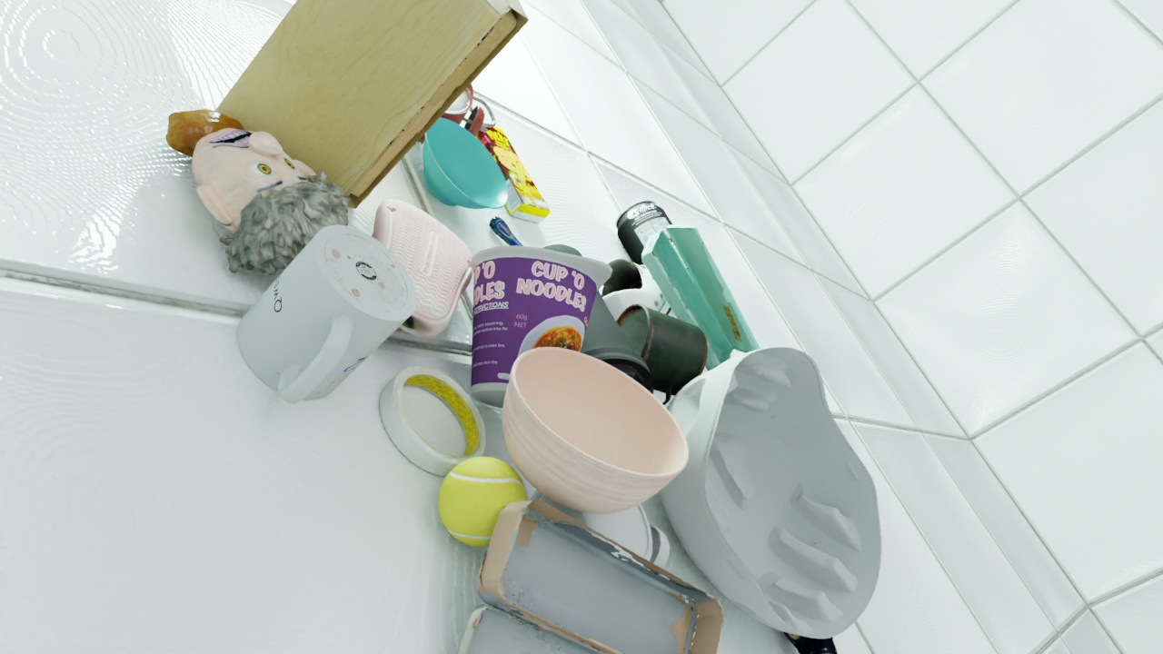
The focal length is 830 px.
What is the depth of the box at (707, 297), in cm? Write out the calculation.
Opposite edges: (661, 229), (729, 356)
Real size ≈ 17.4 cm
Size in pixels = √((729 - 661)² + (356 - 229)²) = 144 px
Depth = focal length × real size / size in pixels = 830 × 17.4 / 144 = 100.3 cm
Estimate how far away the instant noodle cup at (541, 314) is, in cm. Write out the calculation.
Opposite edges: (501, 246), (501, 405)
Real size ≈ 14.1 cm
Size in pixels = 405 - 246 = 159 px
Depth = focal length × real size / size in pixels = 830 × 14.1 / 159 = 73.6 cm
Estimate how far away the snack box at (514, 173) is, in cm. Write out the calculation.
Opposite edges: (483, 130), (538, 222)
Real size ≈ 13.9 cm
Size in pixels = √((538 - 483)² + (222 - 130)²) = 107 px
Depth = focal length × real size / size in pixels = 830 × 13.9 / 107 = 107.8 cm
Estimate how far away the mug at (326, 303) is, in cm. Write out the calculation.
Opposite edges: (385, 247), (262, 382)
Real size ≈ 12.6 cm
Size in pixels = √((385 - 262)² + (382 - 247)²) = 183 px
Depth = focal length × real size / size in pixels = 830 × 12.6 / 183 = 57.1 cm
